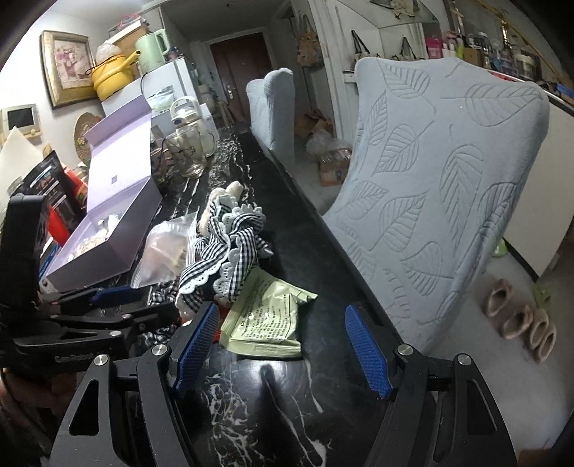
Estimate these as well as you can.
Prompt: Tell me how far into the scene pixel 148,364 sits, measured from the camera. Measure in cm. Tell me briefly.
Response: Somewhere near 6.2 cm.

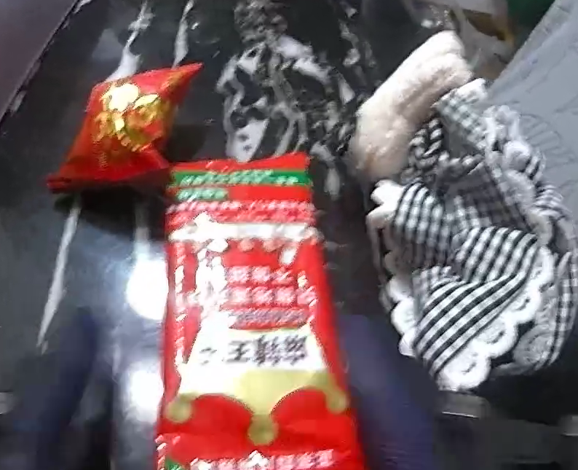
Prompt: Tell me how far into the scene pixel 416,307 sits, measured from the camera. Measure in cm. Tell me briefly.
Response: Somewhere near 14.3 cm.

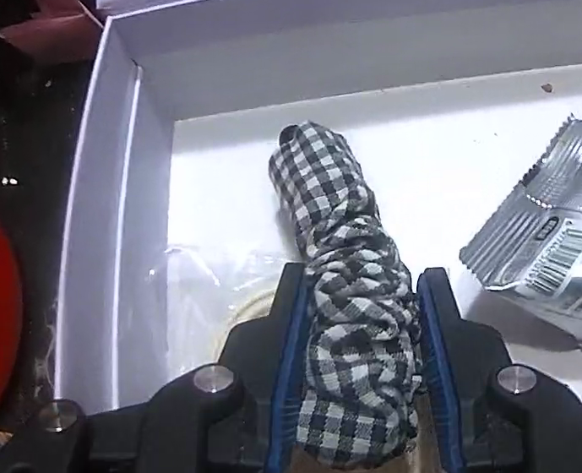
Prompt: Tell me how far into the scene pixel 298,388 sits, measured from the camera. Measure in cm. Tell me briefly.
Response: Somewhere near 9.3 cm.

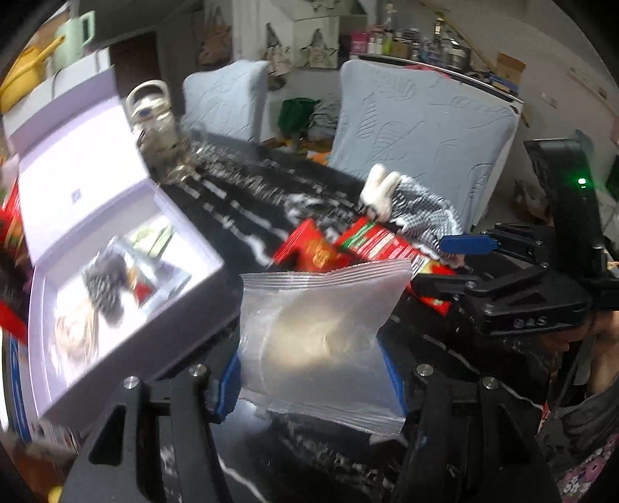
Prompt: Tell me how far into the scene pixel 205,105 sits, measured from the camera. Measure in cm. Tell me briefly.
Response: Somewhere near 58.7 cm.

